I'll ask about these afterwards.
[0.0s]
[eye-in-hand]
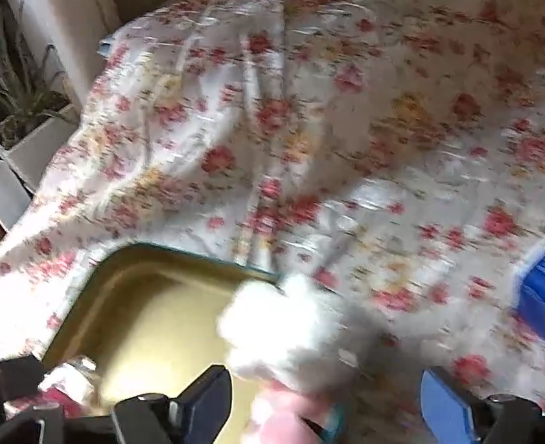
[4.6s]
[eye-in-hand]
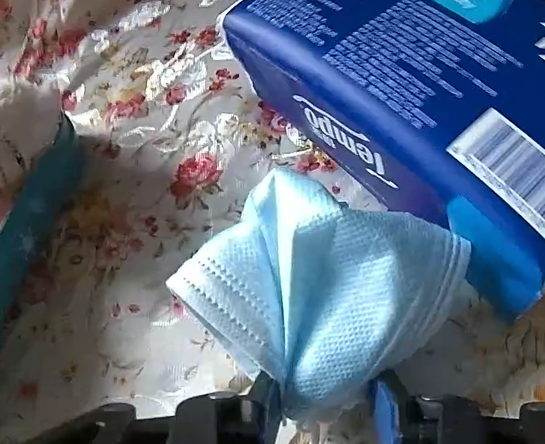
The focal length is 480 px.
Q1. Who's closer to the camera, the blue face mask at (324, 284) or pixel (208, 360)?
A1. blue face mask at (324, 284)

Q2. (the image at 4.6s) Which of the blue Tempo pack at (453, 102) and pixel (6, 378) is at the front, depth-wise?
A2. blue Tempo pack at (453, 102)

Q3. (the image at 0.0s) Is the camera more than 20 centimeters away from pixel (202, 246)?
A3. Yep.

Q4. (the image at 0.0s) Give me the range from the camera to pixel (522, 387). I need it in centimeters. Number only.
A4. 25.0

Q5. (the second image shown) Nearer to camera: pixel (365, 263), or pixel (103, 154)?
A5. pixel (365, 263)

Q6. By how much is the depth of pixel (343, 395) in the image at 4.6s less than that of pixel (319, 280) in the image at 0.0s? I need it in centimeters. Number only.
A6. 21.1

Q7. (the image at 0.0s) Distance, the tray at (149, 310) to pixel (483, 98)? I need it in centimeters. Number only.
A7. 32.9

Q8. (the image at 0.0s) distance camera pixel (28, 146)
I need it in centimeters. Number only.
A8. 60.0

